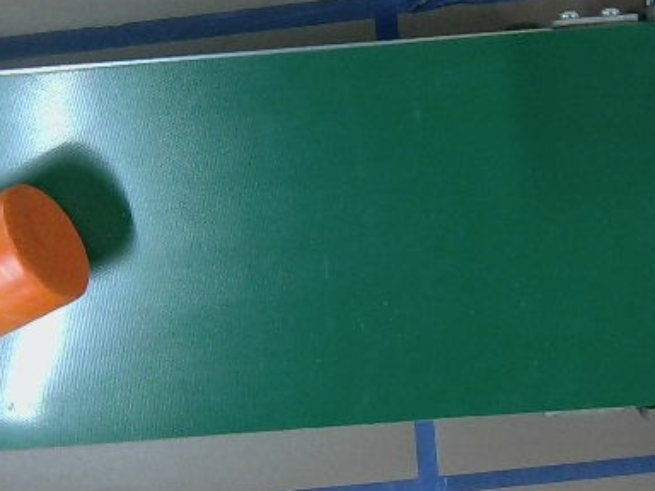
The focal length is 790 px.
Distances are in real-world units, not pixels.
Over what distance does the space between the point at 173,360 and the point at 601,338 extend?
0.546 feet

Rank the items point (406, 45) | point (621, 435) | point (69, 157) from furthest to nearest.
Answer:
1. point (621, 435)
2. point (69, 157)
3. point (406, 45)

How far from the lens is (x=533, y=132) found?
0.926ft

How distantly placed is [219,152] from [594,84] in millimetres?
137

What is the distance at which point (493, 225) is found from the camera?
0.29m

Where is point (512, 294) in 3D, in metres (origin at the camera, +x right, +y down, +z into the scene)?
(0.071, 0.019, 0.300)

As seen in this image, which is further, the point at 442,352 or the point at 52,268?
the point at 442,352

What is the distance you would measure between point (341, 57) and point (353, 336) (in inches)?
4.18

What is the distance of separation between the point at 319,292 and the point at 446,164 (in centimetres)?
6.8

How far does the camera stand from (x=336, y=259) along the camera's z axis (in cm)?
30.0

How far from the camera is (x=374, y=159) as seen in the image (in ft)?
0.94

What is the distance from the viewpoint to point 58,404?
324 mm

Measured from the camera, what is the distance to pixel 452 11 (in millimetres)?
339

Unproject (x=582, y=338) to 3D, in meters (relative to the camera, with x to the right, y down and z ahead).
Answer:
(0.098, 0.036, 0.303)

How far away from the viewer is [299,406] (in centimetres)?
31.7

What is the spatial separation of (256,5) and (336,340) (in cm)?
14.9

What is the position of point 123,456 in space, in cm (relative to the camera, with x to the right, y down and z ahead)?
(-10.3, 10.6, 41.0)

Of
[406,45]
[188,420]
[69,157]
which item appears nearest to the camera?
[406,45]

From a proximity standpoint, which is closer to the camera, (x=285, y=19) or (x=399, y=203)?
(x=399, y=203)

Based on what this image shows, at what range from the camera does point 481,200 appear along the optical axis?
0.29 meters

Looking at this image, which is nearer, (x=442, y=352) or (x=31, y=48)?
(x=442, y=352)

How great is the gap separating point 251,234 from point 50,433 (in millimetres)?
118

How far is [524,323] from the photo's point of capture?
0.30m
